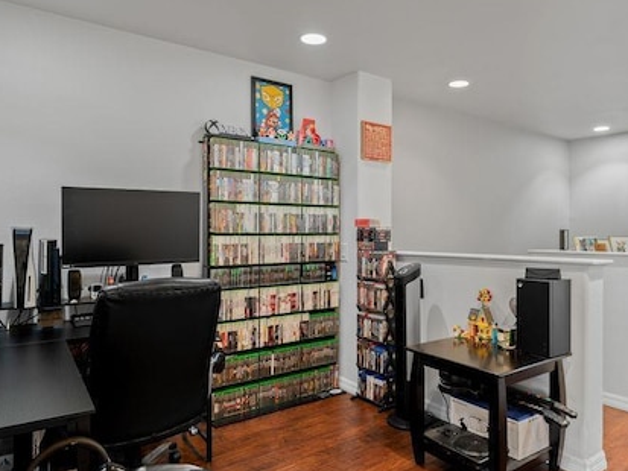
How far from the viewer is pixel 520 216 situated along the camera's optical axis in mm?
5719

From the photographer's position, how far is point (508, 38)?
3.05m

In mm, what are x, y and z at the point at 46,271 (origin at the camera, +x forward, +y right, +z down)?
(2726, -1450, 196)

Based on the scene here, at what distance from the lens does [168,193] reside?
9.84 ft

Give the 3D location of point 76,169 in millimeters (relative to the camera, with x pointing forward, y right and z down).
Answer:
(3042, -1441, -406)

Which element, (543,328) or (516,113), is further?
(516,113)

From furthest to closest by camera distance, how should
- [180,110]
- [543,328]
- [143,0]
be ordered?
[180,110] > [143,0] > [543,328]

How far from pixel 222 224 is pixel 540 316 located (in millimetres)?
2095

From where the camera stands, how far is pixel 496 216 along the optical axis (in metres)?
5.45

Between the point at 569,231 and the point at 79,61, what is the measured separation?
20.1ft

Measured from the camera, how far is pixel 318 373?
3.74 m

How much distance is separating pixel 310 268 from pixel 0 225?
198 cm

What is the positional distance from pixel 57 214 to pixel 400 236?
2.87 m

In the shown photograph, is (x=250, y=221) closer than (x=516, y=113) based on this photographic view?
Yes

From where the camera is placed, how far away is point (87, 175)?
307 centimetres

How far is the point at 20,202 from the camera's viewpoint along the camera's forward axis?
289 cm

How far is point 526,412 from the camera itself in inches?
94.1

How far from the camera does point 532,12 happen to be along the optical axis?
8.73 ft

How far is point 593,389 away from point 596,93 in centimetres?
303

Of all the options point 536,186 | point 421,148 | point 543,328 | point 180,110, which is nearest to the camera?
point 543,328

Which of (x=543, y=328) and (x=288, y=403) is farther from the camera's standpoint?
(x=288, y=403)

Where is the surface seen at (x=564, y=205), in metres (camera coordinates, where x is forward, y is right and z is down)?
(6.30, 3.53, -0.42)

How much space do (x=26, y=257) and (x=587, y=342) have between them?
9.88 feet
